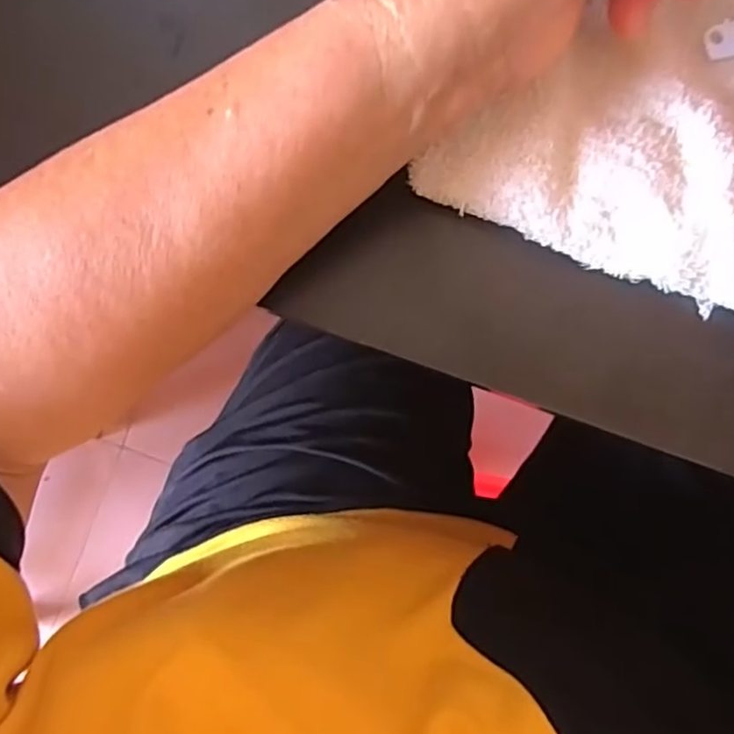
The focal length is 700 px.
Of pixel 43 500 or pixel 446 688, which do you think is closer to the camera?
pixel 446 688

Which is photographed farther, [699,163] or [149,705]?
[699,163]

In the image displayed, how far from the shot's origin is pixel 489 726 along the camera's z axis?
222 mm

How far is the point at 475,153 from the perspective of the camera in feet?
0.818

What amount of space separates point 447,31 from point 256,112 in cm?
5.9

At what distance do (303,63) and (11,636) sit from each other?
20.0 centimetres

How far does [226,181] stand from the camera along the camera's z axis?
20.6cm

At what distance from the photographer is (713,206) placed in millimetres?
238

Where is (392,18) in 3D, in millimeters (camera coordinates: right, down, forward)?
(7, -97, 190)

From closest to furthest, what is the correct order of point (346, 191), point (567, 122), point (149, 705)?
1. point (149, 705)
2. point (346, 191)
3. point (567, 122)

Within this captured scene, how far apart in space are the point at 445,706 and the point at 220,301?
5.91 inches

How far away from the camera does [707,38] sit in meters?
0.253

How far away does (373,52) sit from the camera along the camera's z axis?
19.4cm

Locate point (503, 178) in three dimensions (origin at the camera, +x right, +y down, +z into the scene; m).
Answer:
(0.049, -0.068, 0.248)

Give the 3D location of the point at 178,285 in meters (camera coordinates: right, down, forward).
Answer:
(-0.060, -0.026, 0.218)

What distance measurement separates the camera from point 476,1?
0.611 ft

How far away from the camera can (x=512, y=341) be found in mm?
260

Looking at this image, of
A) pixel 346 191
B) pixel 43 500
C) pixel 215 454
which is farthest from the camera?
pixel 43 500

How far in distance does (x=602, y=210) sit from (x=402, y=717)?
182 millimetres

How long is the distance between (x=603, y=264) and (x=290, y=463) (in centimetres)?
23.6

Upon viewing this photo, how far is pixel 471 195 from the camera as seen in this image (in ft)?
0.837

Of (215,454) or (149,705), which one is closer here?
(149,705)

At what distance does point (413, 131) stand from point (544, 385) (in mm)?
103
